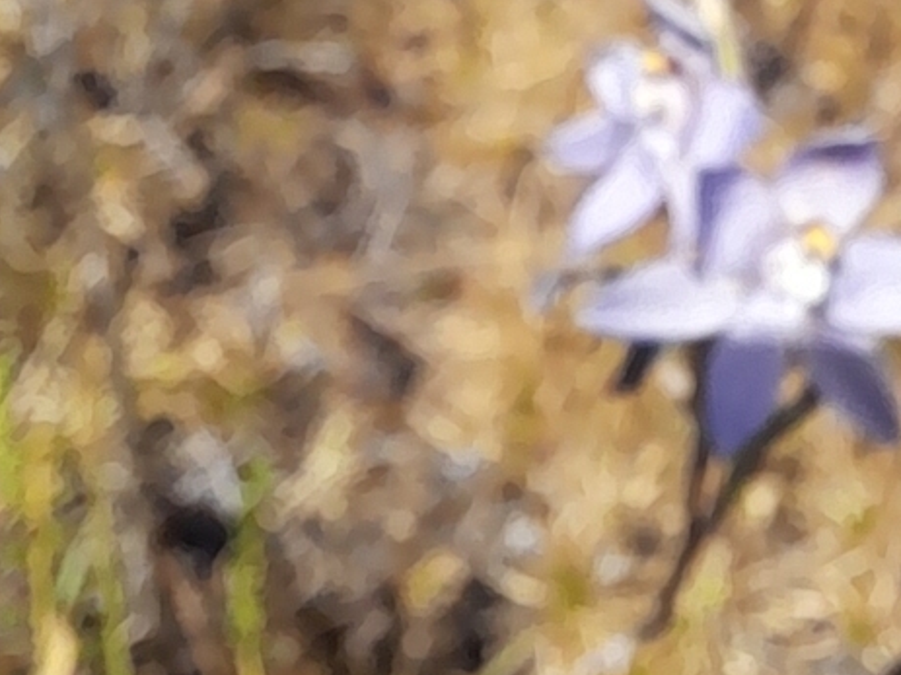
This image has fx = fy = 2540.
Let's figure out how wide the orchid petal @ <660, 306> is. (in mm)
Approx. 7 mm.
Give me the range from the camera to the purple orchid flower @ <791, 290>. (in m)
Approx. 0.218 m.
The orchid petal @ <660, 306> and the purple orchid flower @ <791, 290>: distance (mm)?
Approx. 12 mm.
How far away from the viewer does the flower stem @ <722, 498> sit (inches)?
Approx. 9.0 in.
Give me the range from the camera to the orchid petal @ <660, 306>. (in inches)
Approx. 8.5 in.
